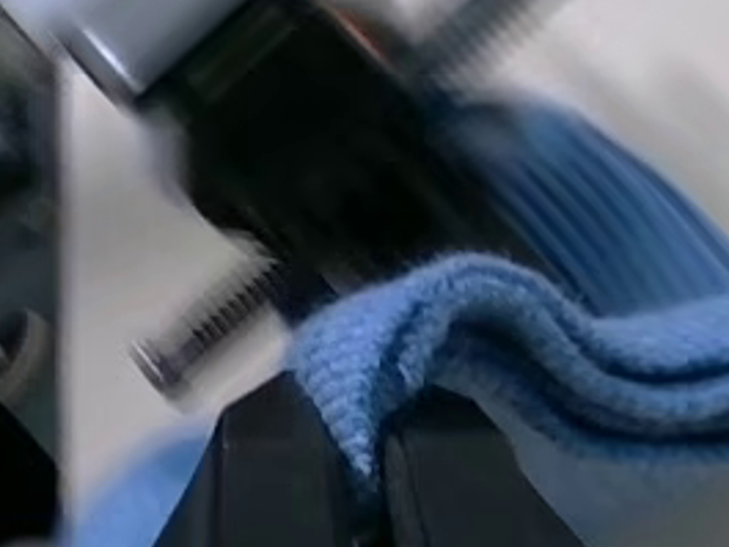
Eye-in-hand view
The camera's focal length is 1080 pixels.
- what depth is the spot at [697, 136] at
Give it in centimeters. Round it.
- 22 centimeters
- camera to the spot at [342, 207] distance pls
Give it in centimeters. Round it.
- 19 centimeters
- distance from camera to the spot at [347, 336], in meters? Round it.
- 0.09 meters
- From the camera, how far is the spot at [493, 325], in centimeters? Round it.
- 10 centimeters
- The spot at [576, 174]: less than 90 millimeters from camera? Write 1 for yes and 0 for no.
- 0
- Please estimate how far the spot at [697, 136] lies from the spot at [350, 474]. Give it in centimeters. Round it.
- 16 centimeters
